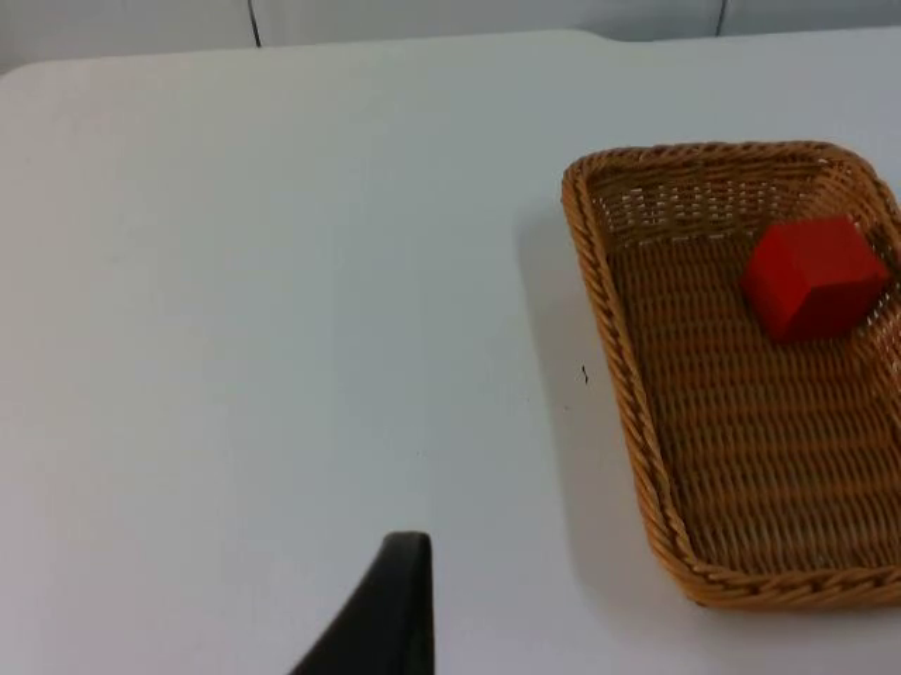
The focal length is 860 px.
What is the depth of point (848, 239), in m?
0.48
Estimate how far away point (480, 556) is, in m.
0.43
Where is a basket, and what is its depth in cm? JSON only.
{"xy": [606, 311], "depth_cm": 44.6}
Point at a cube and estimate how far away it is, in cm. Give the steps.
Position in the image: (815, 276)
Edges: (773, 225), (848, 331)
Size in the image = √((848 − 773)² + (331 − 225)²) = 130 px
Actual size ≈ 7.6 cm
Distance = focal length × actual size / size in the image = 860 × 7.6 / 130 = 50.3 cm
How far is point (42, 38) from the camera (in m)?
0.71
